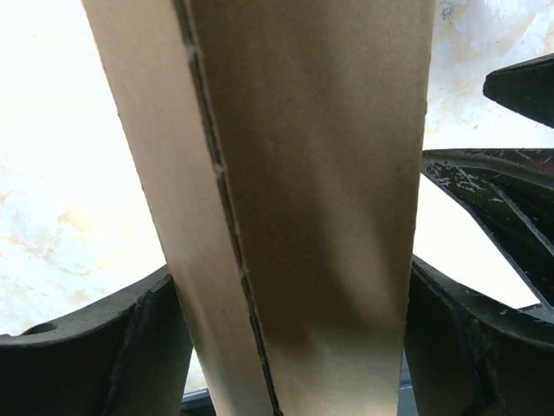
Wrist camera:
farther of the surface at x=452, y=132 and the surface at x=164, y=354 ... the surface at x=452, y=132
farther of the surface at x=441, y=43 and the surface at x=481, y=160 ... the surface at x=441, y=43
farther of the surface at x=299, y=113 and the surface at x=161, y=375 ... the surface at x=161, y=375
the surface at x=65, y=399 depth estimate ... 6.2 centimetres
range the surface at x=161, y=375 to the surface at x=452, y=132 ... 24.1 centimetres
